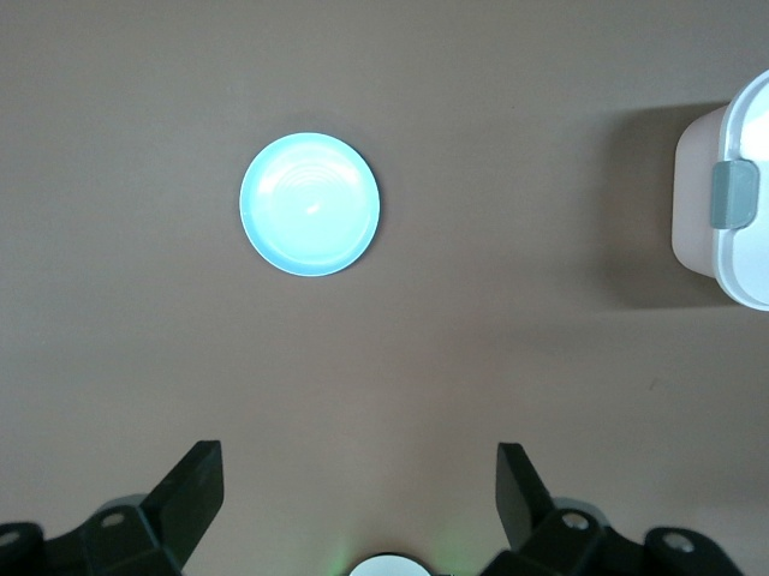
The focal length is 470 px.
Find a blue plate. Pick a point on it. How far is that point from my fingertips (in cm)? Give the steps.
Where the fingertips would meet: at (359, 469), depth ~ 16.4 cm
Blue plate: at (308, 191), depth ~ 61.2 cm
Forward = object depth - fingertip depth = 61.2 - 16.4 = 44.8 cm
Right of the fingertips ~ -9.5 cm
Down from the fingertips ~ -19.6 cm
Total distance = sqrt(forward**2 + right**2 + down**2) = sqrt(44.8**2 + (-9.5)**2 + (-19.6)**2) = 49.8 cm
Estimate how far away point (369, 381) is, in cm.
66.3
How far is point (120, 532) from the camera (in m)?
0.100
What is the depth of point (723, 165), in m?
0.444
